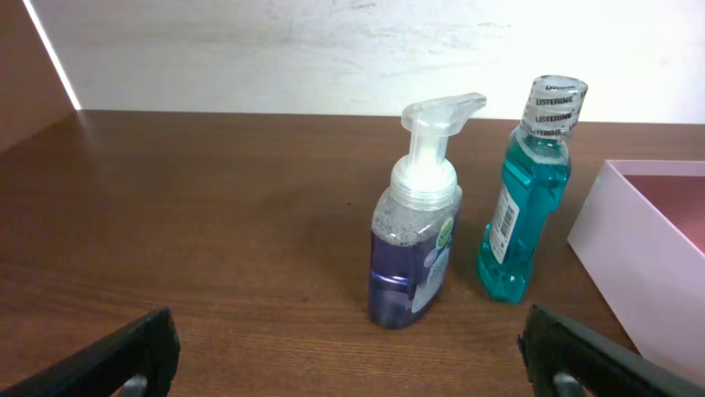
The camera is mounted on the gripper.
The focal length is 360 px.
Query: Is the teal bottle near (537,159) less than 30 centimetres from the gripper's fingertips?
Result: yes
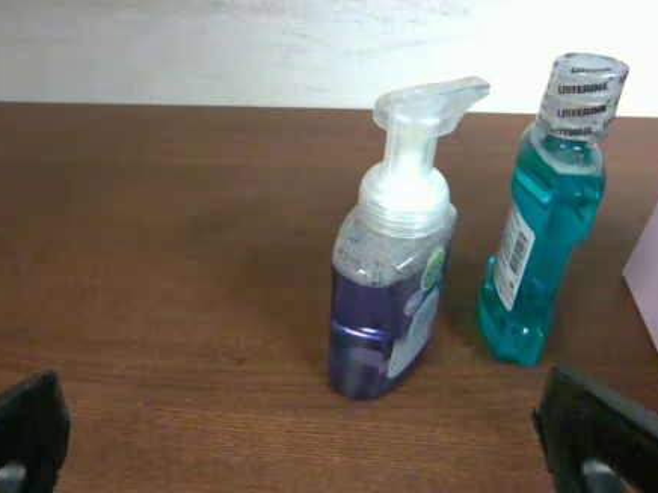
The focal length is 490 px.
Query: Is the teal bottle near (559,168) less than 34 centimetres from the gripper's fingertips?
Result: yes
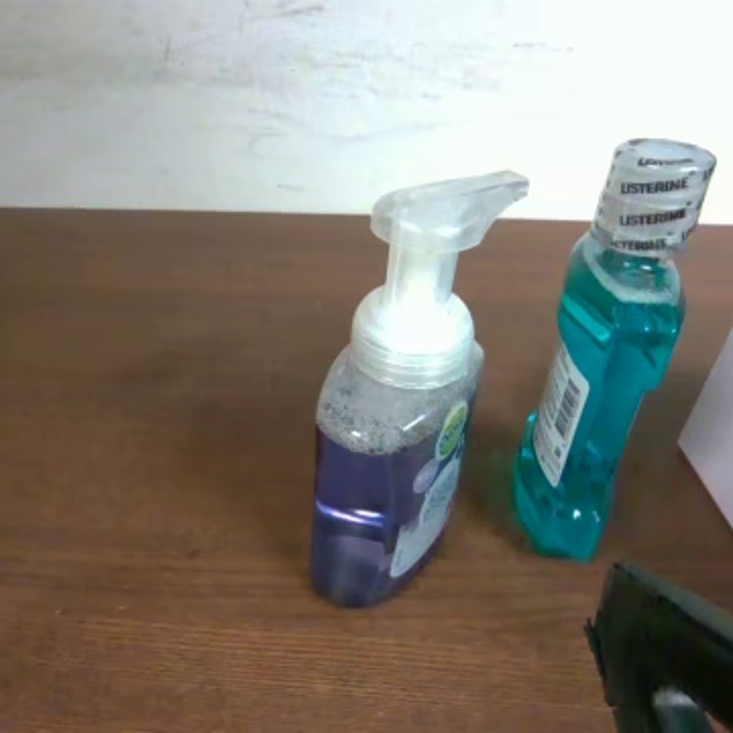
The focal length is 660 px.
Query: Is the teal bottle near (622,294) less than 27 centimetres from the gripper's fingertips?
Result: yes
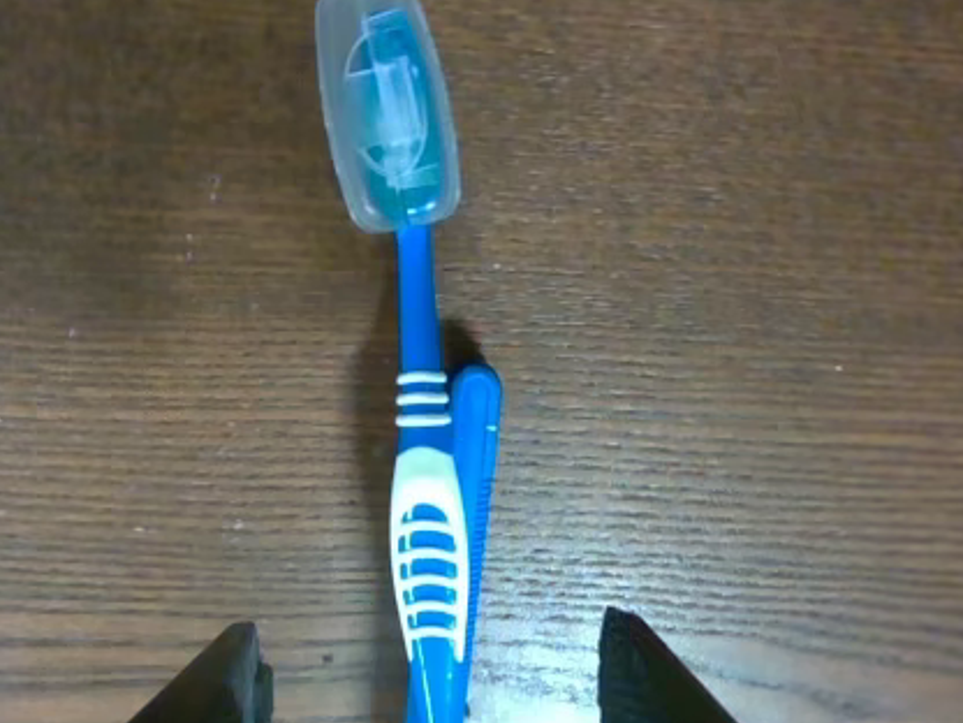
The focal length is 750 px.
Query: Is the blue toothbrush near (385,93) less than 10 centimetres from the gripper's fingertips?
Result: yes
